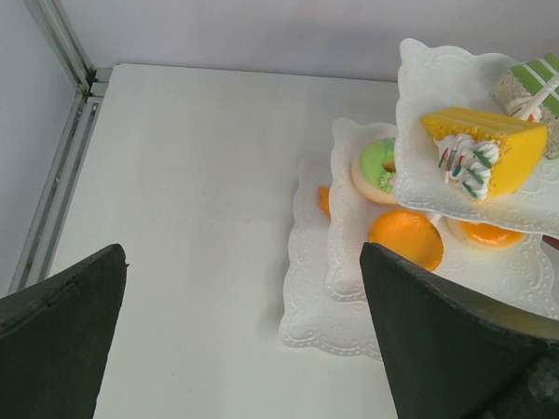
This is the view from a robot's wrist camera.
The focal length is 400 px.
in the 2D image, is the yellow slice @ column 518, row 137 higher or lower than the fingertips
higher
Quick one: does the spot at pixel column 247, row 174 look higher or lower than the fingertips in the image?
higher
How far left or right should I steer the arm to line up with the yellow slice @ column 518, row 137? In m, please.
0.150 to the right
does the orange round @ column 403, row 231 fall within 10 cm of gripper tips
no
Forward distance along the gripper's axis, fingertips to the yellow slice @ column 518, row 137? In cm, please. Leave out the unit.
8.5
